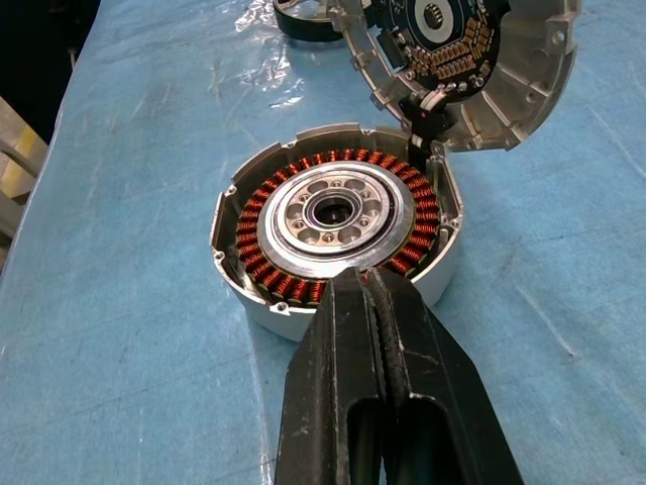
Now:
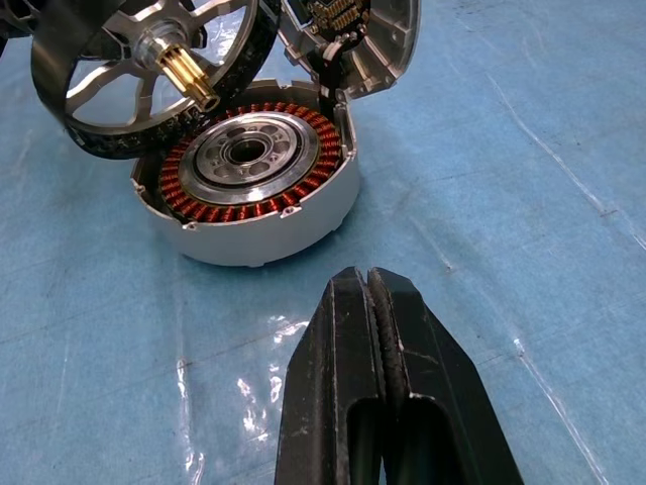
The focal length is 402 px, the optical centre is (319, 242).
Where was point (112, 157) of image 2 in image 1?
moved
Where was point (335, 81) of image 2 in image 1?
[432, 132]
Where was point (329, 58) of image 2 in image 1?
[428, 108]
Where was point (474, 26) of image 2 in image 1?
hidden
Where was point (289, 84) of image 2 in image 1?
[373, 129]
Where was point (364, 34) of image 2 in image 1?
[481, 88]
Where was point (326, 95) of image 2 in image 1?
[418, 145]
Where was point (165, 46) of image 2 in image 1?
moved
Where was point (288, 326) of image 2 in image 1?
hidden
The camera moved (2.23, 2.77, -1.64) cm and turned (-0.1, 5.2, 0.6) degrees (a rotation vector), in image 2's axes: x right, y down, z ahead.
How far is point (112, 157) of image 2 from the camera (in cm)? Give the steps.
In image 1: it moved, so can't triangulate
Depth ≈ 15.0 cm
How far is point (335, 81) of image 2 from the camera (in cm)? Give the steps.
In image 1: (432, 132)
Lens distortion: small
Corrected for the turn = (432, 132) rotated by (0.1, -5.2, -0.6) degrees = (392, 133)
Parallax in x = 392 − 335 = 57 px
Pixels from centre = 392 − 319 = 73 px
Depth = (focal length × move right − pixels from centre × move ahead) ÷ parallax = (402 × 2.23 − 73 × (-1.64)) ÷ 57 = (896.46 − (-119.72)) ÷ 57 = 1016.18 ÷ 57 = 17.8 cm
